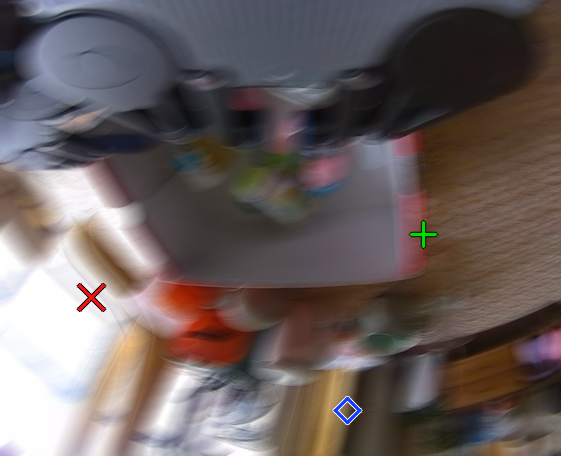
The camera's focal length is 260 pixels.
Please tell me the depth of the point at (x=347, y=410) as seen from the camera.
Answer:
approx. 127.4cm
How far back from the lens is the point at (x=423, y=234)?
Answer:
approx. 30.6cm
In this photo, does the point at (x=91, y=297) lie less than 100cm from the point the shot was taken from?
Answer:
no
